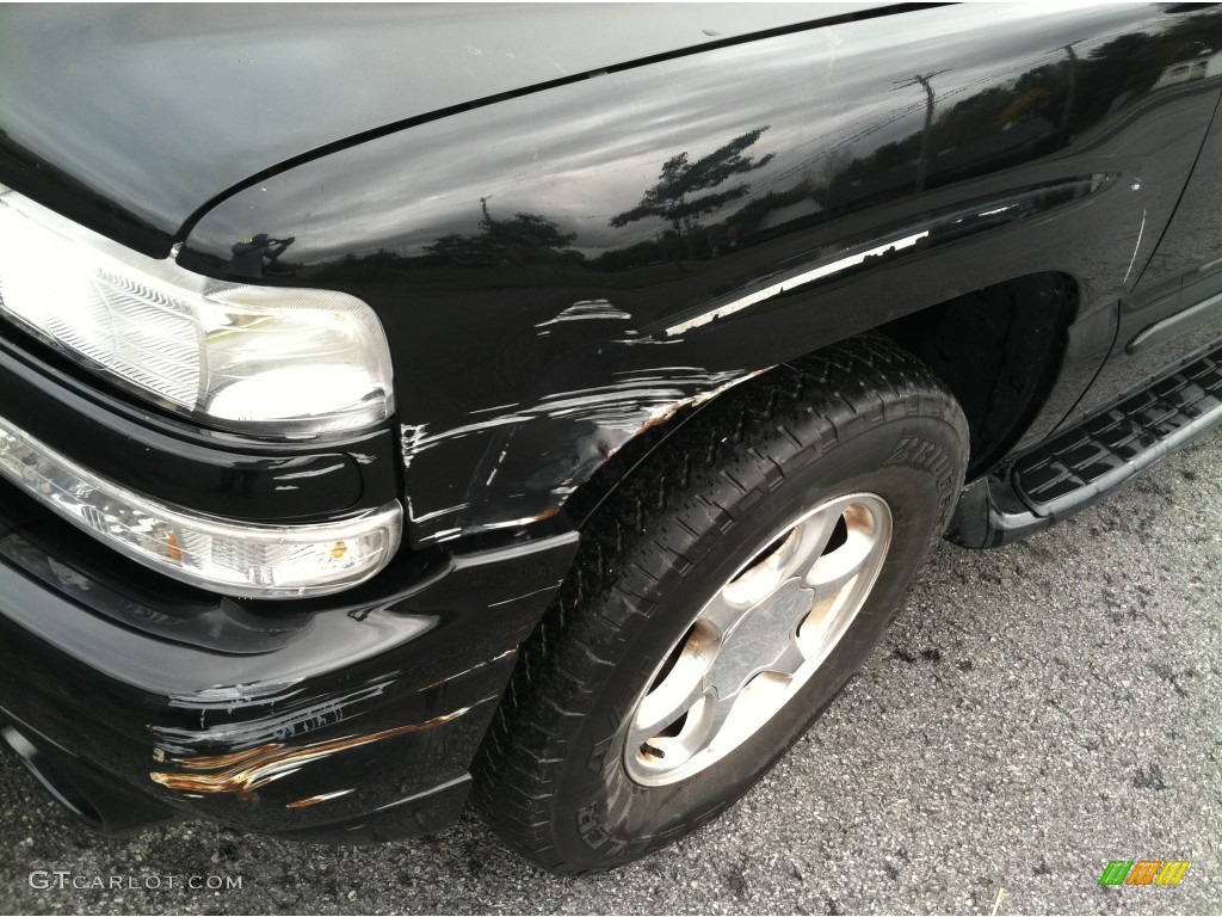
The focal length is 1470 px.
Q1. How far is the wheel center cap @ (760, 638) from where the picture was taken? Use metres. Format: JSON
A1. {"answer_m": 1.93}

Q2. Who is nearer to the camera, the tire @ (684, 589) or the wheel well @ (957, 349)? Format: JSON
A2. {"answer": "tire"}

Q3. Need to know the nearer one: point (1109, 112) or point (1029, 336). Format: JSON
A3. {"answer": "point (1109, 112)"}

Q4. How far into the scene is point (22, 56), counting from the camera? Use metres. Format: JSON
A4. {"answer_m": 1.42}

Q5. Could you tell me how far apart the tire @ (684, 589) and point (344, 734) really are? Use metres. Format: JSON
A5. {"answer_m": 0.42}

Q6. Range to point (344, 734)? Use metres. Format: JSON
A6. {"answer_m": 1.52}

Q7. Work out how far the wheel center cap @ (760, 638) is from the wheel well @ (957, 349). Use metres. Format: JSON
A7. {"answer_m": 0.53}

